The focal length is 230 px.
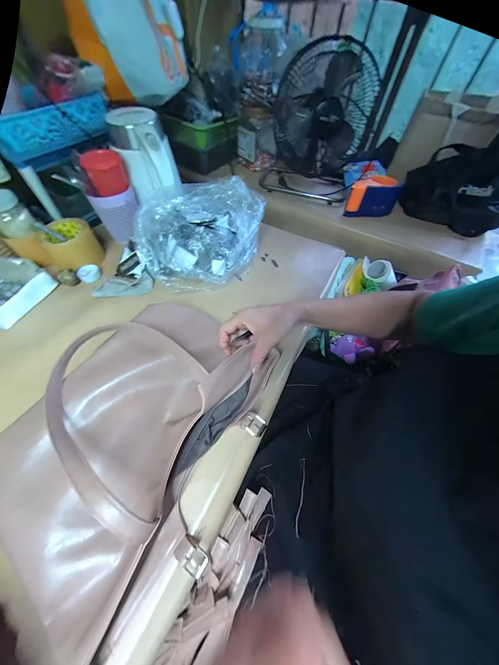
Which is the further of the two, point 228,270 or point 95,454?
point 228,270

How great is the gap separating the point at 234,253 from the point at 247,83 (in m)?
0.585

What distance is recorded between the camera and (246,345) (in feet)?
1.224

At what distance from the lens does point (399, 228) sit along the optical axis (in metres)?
0.703

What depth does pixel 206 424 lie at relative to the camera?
0.351 meters

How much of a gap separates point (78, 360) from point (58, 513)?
0.624 feet

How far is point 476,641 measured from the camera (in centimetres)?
12.0

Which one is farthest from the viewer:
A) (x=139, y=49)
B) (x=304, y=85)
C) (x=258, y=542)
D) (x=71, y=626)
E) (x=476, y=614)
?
(x=304, y=85)

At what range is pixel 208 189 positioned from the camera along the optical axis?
0.497 m

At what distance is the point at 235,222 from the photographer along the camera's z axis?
52.9 cm

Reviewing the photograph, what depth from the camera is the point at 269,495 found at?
1.288 feet

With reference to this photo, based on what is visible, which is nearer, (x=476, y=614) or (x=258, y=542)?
(x=476, y=614)

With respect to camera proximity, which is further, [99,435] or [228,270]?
[228,270]

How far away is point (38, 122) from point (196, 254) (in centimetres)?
39.1

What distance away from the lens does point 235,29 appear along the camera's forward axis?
0.894 m

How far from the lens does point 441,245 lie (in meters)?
0.663

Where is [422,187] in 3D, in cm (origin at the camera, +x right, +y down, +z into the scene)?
(49.6, -41.4, 66.5)

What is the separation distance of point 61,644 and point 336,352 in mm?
586

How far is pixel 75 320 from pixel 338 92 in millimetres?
975

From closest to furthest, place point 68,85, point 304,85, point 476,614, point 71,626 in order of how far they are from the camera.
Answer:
point 476,614 → point 71,626 → point 68,85 → point 304,85

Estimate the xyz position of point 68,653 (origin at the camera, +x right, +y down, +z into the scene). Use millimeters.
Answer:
(-170, 302, 219)

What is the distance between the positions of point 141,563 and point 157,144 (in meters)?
0.672

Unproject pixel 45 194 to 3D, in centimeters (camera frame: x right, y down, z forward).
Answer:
(-43.6, -29.6, 49.7)
